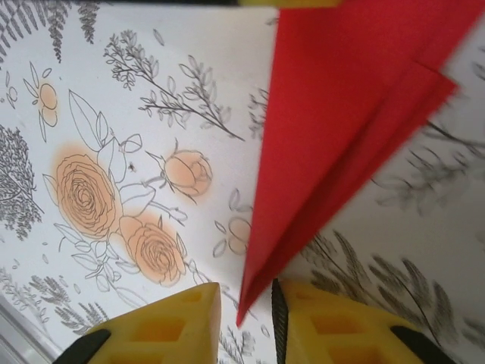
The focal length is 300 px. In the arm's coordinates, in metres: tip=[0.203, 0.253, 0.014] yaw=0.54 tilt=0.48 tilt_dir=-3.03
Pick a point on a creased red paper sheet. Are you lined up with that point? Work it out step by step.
Creased red paper sheet: at (347, 57)
Where the gripper would land: (256, 283)
Gap right in the picture ≈ 0.025 m
Gap up in the picture ≈ 0.069 m
Picture right, in the arm's axes = (cos(yaw), sin(yaw)) = (cos(0.54), sin(0.54)) = (0.858, 0.514)
Picture up, in the arm's axes = (-sin(yaw), cos(yaw)) = (-0.514, 0.858)
Move = gap right · picture right + gap up · picture up = 0.025 · (0.858, 0.514) + 0.069 · (-0.514, 0.858) = (-0.014, 0.072) m
Goal = tip + move = (0.203, 0.253) + (-0.014, 0.072) = (0.189, 0.325) m
Distance to move = √((-0.014)² + 0.072²) = 0.073 m
Lined up (within 0.02 m)? 0.073 ≥ 0.02, so no
